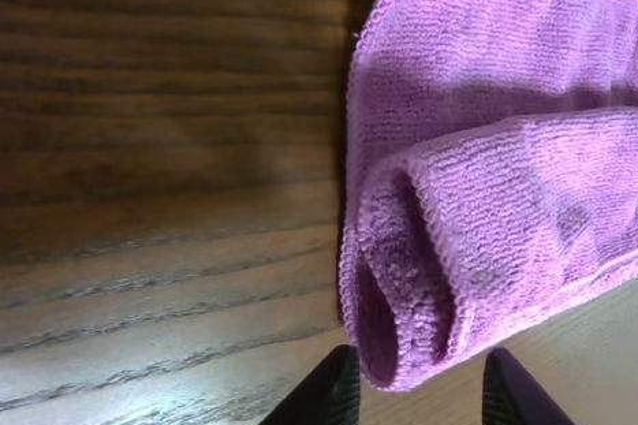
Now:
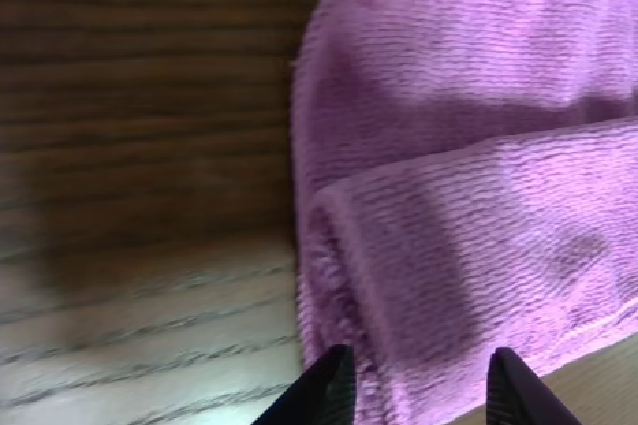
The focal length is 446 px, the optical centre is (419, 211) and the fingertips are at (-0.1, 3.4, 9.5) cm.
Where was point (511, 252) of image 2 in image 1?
[541, 212]
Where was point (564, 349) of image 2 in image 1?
[553, 302]
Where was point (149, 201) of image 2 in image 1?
[222, 150]
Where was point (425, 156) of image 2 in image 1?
[471, 128]
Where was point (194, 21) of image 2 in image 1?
out of view
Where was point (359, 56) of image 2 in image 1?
[405, 34]
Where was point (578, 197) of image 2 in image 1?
[571, 173]
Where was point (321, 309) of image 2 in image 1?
[371, 255]
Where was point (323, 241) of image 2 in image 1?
[376, 197]
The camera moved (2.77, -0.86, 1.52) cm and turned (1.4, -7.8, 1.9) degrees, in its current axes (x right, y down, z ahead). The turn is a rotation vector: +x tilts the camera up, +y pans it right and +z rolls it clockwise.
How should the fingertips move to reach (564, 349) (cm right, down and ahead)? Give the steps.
In image 1: (553, 302)
Lens distortion: small
Corrected for the turn = (553, 302) rotated by (-1.4, 7.8, -1.9) degrees = (627, 313)
Disparity in x = 627 - 564 = 63 px
Pixels from centre = 627 - 419 = 208 px
Depth = (focal length * move right - pixels from centre * move ahead) / disparity = (446 * 2.77 - 208 * 1.52) / 63 = (1235.42 - 316.16) / 63 = 919.26 / 63 = 14.6 cm
Right of the camera = (x - centre x) * depth / focal length = (564 - 419) * 14.6 / 446 = 4.7 cm
Down from the camera = (y - centre y) * depth / focal length = (349 - 211) * 14.6 / 446 = 4.5 cm
From the fingertips = (right, down, depth) - fingertips = (4.7, 4.5, 14.6) - (-0.1, 3.4, 9.5) = (4.8, 1.1, 5.1) cm
Between the fingers? no
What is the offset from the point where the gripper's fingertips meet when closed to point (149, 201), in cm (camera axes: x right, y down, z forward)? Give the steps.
In image 1: (222, 150)
Lens distortion: small
Corrected for the turn = (222, 150) rotated by (-1.4, 7.8, -1.9) degrees = (290, 169)
Disparity in x = 290 - 149 = 141 px
Pixels from centre = 290 - 419 = -129 px
Depth = (focal length * move right - pixels from centre * move ahead) / disparity = (446 * 2.77 - (-129) * 1.52) / 141 = (1235.42 - (-196.08)) / 141 = 1431.5 / 141 = 10.2 cm
Right of the camera = (x - centre x) * depth / focal length = (149 - 419) * 10.2 / 446 = -6.2 cm
Down from the camera = (y - centre y) * depth / focal length = (201 - 211) * 10.2 / 446 = -0.2 cm
From the fingertips = (right, down, depth) - fingertips = (-6.2, -0.2, 10.2) - (-0.1, 3.4, 9.5) = (-6.1, -3.6, 0.7) cm
Between the fingers? no
